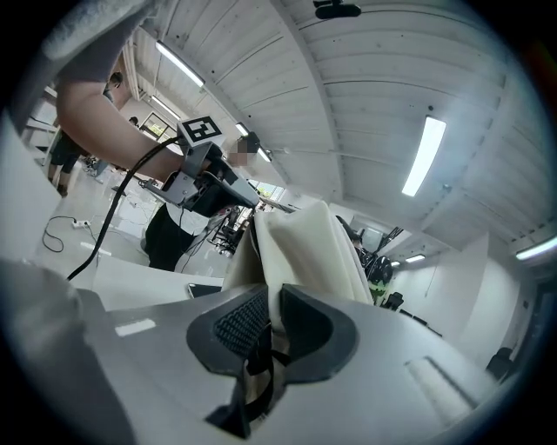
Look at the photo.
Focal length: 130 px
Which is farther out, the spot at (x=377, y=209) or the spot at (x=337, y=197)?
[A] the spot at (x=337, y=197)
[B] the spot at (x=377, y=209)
[A] the spot at (x=337, y=197)
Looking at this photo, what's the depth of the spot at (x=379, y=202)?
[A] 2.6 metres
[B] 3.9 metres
[A] 2.6 metres
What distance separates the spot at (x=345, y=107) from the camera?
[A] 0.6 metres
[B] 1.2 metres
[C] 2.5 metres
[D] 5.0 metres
[B] 1.2 metres
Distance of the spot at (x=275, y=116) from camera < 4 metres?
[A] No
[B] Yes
[B] Yes
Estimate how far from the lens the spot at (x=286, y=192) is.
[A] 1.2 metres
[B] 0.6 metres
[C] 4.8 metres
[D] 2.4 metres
[C] 4.8 metres
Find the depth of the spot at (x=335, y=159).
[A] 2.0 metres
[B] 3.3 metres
[A] 2.0 metres
